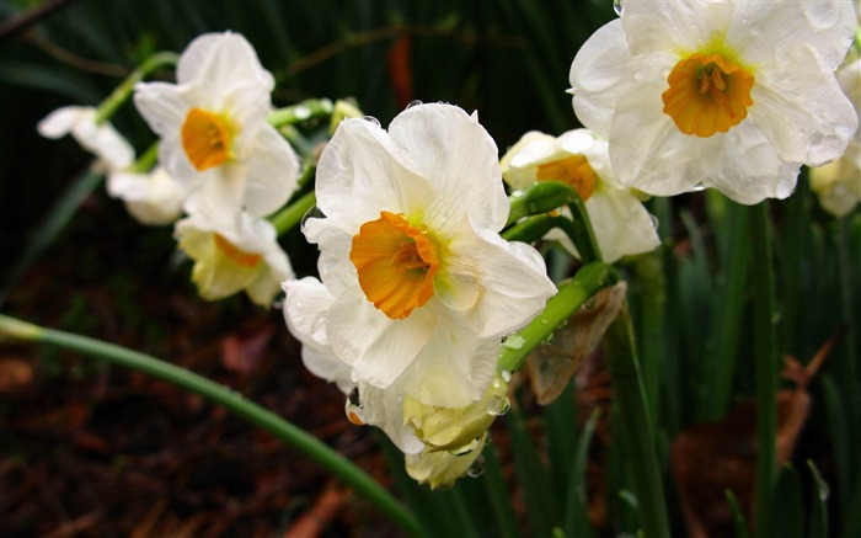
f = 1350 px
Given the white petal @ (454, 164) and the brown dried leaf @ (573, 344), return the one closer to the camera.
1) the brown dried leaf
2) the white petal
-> 2)
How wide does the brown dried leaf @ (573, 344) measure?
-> 0.8 centimetres
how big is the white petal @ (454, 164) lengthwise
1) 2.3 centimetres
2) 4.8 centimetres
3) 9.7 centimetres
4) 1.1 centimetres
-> 1)
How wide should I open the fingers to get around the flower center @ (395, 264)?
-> 1.7 centimetres
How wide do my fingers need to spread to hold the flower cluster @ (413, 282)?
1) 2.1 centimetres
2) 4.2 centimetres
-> 2)
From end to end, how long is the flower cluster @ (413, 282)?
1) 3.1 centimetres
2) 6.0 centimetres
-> 2)
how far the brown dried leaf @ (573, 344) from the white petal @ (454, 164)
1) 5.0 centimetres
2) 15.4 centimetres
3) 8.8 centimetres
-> 1)
